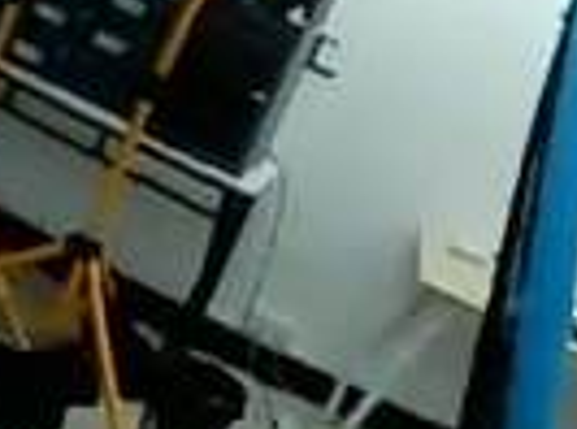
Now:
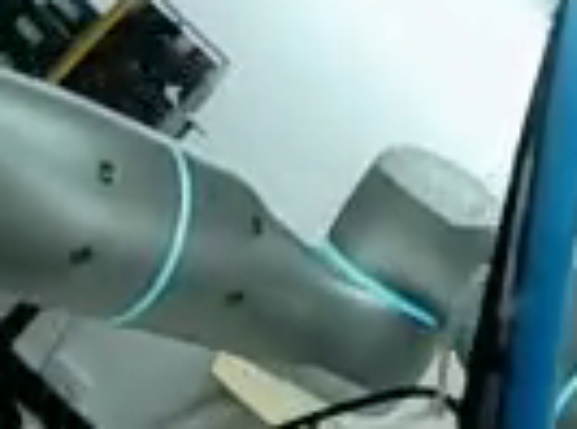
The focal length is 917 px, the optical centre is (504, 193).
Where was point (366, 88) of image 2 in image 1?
out of view
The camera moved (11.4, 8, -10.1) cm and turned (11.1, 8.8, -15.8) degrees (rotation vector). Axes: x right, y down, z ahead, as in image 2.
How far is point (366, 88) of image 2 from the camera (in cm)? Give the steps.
In image 1: out of view, so can't triangulate
Depth by eye ~ 307.5 cm
